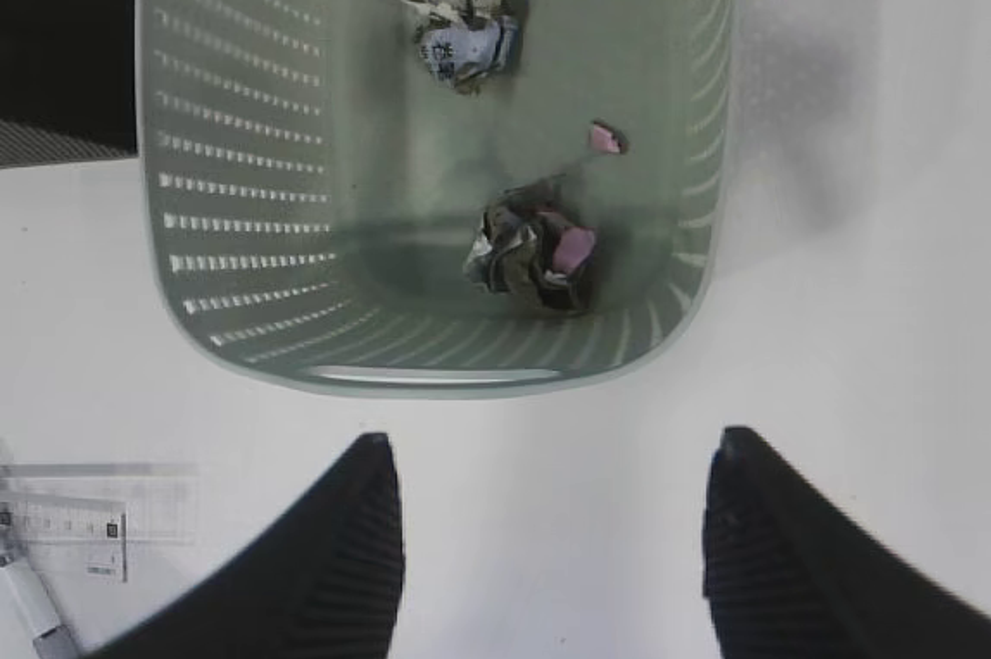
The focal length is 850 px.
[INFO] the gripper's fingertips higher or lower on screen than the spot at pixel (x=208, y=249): lower
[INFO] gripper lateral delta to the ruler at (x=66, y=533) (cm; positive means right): -18
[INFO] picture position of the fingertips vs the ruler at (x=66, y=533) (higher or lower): higher
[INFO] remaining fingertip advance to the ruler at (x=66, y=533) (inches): 6
